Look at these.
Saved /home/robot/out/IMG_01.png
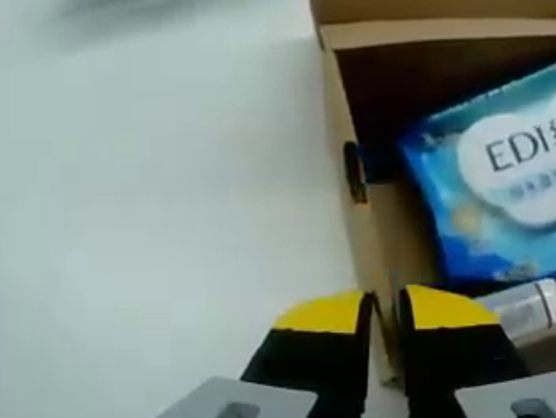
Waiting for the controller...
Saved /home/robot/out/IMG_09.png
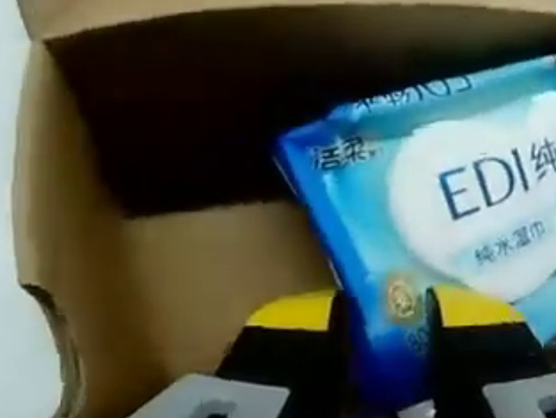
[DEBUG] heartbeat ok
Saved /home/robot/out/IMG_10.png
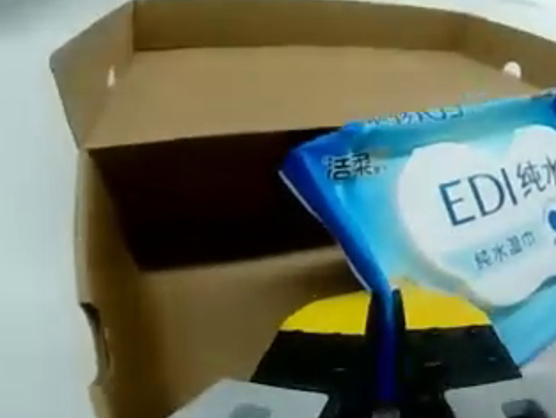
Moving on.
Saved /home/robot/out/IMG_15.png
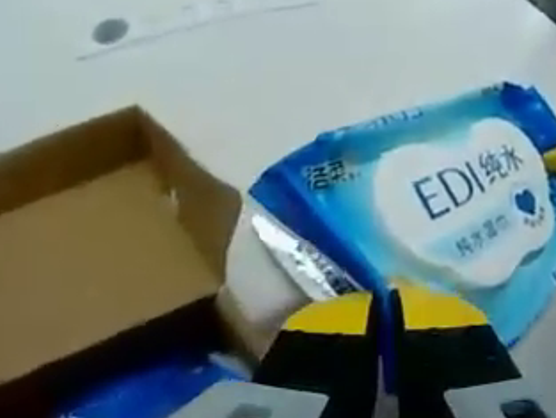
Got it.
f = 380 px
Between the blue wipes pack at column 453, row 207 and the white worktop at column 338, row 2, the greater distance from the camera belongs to the white worktop.
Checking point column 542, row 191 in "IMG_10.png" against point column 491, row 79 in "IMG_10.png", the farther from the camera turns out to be point column 491, row 79 in "IMG_10.png".
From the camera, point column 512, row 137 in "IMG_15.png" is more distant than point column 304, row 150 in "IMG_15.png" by 27 millimeters.
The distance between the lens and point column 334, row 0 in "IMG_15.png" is 403 millimeters.
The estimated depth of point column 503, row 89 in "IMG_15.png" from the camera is 176 millimeters.
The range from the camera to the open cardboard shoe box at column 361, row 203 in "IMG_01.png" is 135 millimeters.
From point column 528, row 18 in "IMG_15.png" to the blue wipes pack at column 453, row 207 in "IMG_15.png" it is 567 millimeters.
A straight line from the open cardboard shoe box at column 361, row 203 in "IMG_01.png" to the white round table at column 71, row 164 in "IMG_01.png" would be 267 millimeters long.
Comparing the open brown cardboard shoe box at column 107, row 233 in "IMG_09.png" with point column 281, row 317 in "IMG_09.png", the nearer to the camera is point column 281, row 317 in "IMG_09.png".
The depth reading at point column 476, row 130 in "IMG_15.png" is 164 millimeters.
